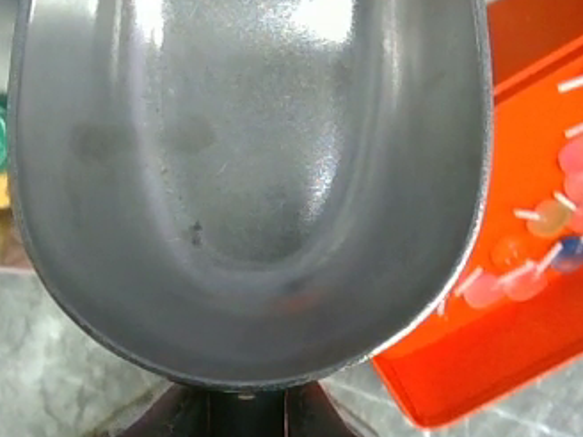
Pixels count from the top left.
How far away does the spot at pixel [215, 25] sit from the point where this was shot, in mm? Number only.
139

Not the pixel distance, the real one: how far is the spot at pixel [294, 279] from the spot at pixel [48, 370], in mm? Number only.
268

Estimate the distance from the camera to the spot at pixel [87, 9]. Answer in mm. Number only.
131

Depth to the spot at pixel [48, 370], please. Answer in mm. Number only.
357

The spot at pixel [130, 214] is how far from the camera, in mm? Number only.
130

